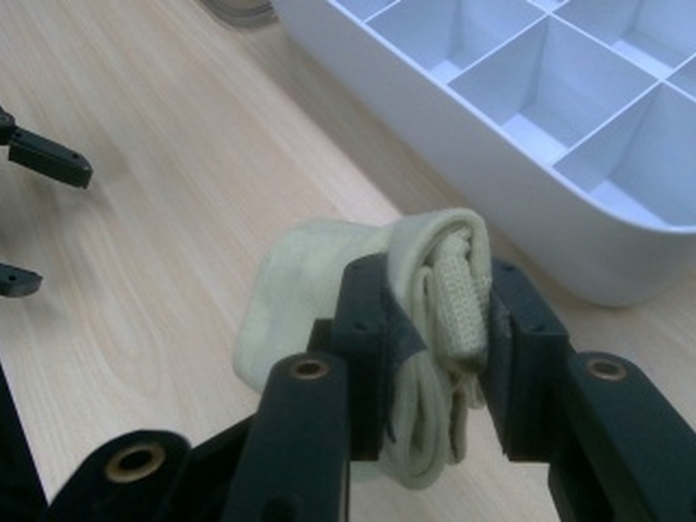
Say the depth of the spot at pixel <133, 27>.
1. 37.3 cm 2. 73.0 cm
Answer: 1
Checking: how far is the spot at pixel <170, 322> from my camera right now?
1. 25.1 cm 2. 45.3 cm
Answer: 1
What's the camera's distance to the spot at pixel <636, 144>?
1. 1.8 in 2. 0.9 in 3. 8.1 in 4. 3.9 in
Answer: 3
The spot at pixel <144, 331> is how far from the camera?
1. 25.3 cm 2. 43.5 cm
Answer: 1
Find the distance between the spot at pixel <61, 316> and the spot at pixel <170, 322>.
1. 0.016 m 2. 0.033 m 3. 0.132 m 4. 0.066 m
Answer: 4
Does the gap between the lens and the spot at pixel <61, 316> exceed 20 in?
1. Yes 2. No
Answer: 2
